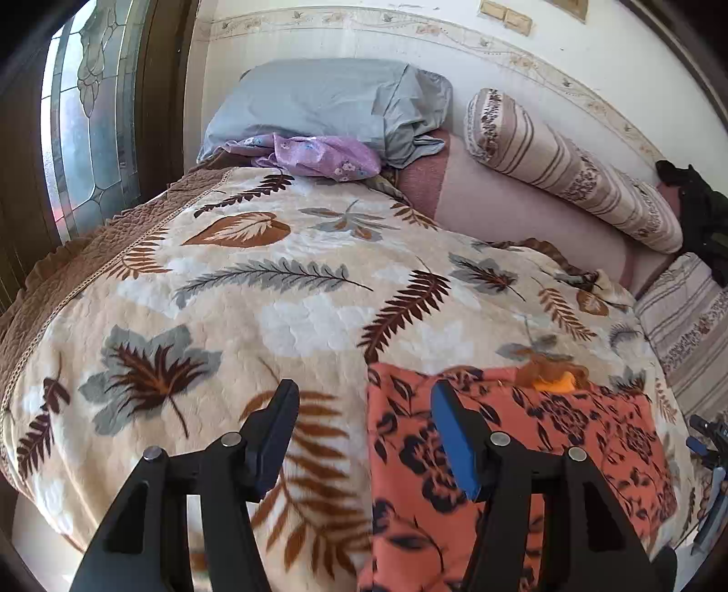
Relative to the camera, the point at 193,116 sits at a depth of 28.3 inches.
In this image, the depth of the point at 268,223 is roughly 16.4 inches.
The camera sees the point at 418,179 at a depth of 22.9 inches.
Of the point at 488,344 and the point at 247,492, the shallower in depth is the point at 247,492.
As far as I can tell, the point at 397,90 is 21.3 inches from the camera.
The point at 265,198 is at a depth of 19.1 inches.
The direct distance between the point at 488,344 and the point at 247,492 works out to 13.4 inches.
